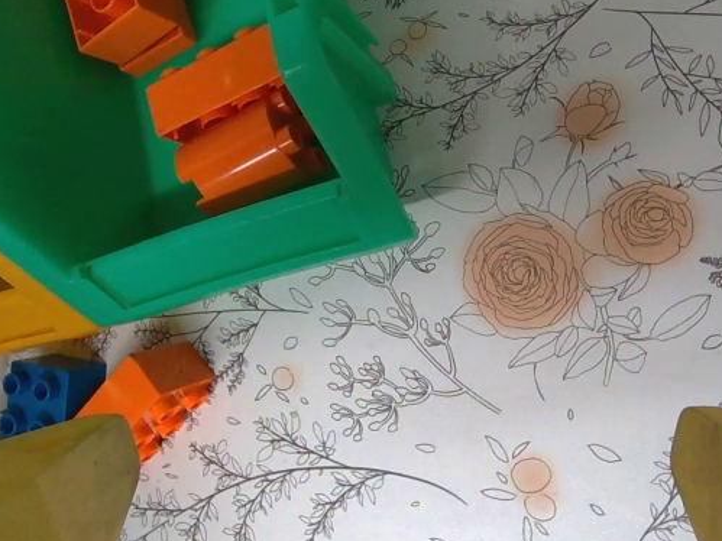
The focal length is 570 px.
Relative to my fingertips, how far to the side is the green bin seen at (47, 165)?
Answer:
116 mm to the left
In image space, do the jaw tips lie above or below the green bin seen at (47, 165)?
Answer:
below
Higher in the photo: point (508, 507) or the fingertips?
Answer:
the fingertips
